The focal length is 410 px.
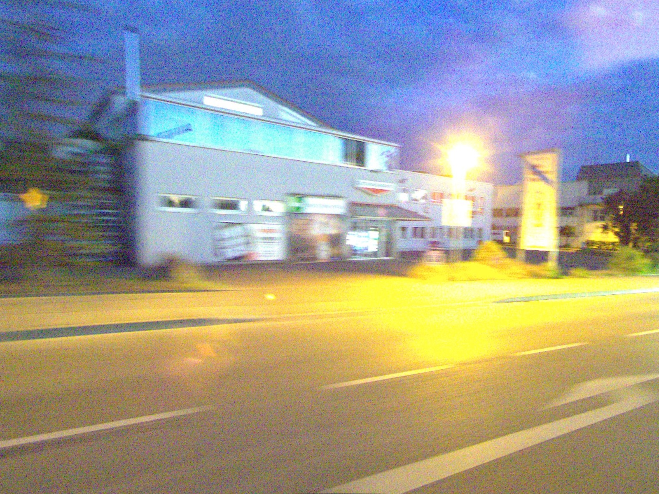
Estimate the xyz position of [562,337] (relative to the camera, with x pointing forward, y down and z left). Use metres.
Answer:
(6.83, 1.50, -4.00)

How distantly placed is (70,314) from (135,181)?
1237cm

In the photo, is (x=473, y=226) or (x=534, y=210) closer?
(x=534, y=210)

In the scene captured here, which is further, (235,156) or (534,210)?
(235,156)

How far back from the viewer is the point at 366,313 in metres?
8.64

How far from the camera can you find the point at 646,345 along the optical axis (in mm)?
6365

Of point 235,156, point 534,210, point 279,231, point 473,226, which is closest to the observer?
point 534,210

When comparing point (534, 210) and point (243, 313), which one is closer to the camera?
point (243, 313)

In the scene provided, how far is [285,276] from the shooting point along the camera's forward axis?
49.8ft

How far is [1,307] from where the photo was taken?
7.29 meters

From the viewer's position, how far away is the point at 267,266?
1978cm

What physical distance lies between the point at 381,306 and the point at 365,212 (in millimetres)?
14603

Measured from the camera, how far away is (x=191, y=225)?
713 inches

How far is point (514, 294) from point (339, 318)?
6227 mm

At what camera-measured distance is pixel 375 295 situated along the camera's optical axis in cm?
1055

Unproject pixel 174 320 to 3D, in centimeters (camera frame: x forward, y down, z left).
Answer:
(699, 121, 265)

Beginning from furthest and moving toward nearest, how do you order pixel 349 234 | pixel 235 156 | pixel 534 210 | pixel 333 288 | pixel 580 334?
pixel 349 234 → pixel 235 156 → pixel 534 210 → pixel 333 288 → pixel 580 334

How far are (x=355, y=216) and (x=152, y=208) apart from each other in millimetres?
11610

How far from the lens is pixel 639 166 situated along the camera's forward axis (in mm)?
57378

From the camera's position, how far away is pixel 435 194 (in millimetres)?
36952

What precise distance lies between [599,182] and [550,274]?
56.5 meters

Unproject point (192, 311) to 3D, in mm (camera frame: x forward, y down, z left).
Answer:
(7768, 1178, 2600)

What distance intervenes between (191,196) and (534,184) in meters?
15.2
